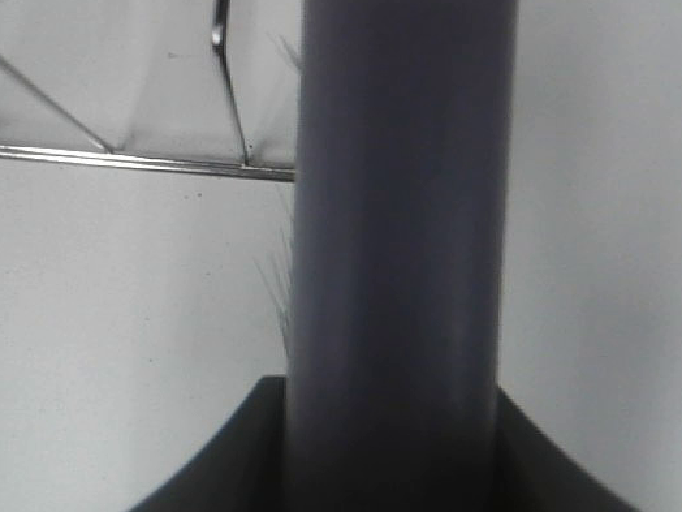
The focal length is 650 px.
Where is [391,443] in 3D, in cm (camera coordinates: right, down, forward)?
(0.7, 2.5, 8.7)

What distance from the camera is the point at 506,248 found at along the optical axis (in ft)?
0.763

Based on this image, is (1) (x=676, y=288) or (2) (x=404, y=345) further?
(1) (x=676, y=288)

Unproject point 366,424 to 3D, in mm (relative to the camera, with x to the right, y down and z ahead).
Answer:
(3, 23, 88)

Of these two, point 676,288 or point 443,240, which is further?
point 676,288

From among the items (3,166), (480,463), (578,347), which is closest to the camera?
(480,463)

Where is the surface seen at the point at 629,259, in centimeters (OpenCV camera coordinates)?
(10.7, 0.1, 23.8)

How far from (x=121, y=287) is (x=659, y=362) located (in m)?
0.194

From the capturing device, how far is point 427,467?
3.44 inches

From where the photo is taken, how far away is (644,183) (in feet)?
0.780

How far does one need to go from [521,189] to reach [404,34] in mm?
155

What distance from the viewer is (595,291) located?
237 millimetres

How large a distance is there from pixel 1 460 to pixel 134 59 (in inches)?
5.38

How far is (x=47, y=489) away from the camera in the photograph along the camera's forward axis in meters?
0.218

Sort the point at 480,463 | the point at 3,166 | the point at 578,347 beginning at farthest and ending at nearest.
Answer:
1. the point at 578,347
2. the point at 3,166
3. the point at 480,463

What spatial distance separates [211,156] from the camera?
0.727 ft

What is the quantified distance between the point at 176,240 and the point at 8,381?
0.226ft

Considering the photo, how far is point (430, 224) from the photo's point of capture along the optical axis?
8.8 centimetres

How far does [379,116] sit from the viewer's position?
0.290 feet

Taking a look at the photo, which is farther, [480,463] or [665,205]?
[665,205]

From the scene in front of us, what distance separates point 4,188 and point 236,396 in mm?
100

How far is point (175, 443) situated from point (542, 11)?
0.198 m

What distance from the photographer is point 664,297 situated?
23.9 cm
